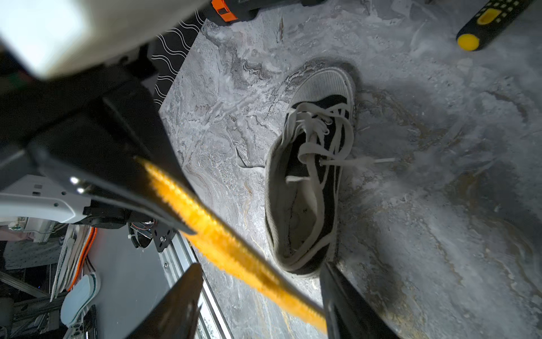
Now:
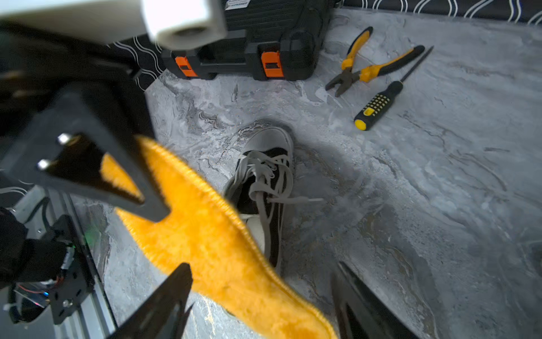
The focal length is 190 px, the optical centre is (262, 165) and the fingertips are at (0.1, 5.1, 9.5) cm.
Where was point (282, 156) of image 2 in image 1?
[340, 105]
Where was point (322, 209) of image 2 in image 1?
[393, 168]
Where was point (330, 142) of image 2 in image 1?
[411, 77]
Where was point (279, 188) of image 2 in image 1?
[335, 147]
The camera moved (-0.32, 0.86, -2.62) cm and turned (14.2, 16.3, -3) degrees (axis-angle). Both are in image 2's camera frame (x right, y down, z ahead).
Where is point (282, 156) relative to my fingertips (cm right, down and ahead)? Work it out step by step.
Same point in image 1: (340, 105)
Lens distortion: small
Corrected for the turn = (340, 105) rotated by (-14.2, -16.3, 3) degrees = (281, 159)
Shift in y = 159 - 156 = 3 px, too small to triangulate
Estimated depth ≈ 27.0 cm
Right of the camera = (x - centre x) × depth / focal length = (282 - 262) × 27.0 / 190 = 2.8 cm
Down from the camera = (y - centre y) × depth / focal length = (156 - 165) × 27.0 / 190 = -1.3 cm
Offset = (right, down, depth) - fingertips = (2.8, -1.3, 27.0) - (0.1, 5.1, 9.5) = (2.7, -6.4, 17.5) cm
Between the fingers? no
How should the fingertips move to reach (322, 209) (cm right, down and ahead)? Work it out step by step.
Same point in image 1: (393, 168)
Lens distortion: small
Corrected for the turn = (393, 168) rotated by (-14.2, -16.3, 3) degrees = (326, 218)
Shift in y = 218 - 209 = 9 px, too small to triangulate
Estimated depth ≈ 26.4 cm
Right of the camera ≈ 8.4 cm
Down from the camera ≈ 5.7 cm
Offset = (right, down, depth) - fingertips = (8.4, 5.7, 26.4) - (0.1, 5.1, 9.5) = (8.3, 0.6, 16.9) cm
Between the fingers? no
